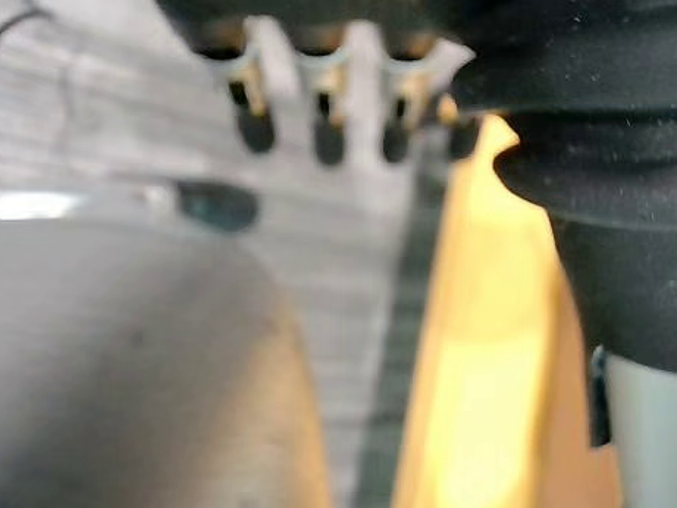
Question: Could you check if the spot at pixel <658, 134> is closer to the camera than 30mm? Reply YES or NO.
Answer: NO

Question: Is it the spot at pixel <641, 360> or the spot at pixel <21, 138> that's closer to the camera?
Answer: the spot at pixel <641, 360>

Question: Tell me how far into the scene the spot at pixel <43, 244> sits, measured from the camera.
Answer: 138mm

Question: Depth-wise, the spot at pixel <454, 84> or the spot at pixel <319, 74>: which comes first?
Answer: the spot at pixel <454, 84>

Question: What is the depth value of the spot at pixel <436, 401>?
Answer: 485mm

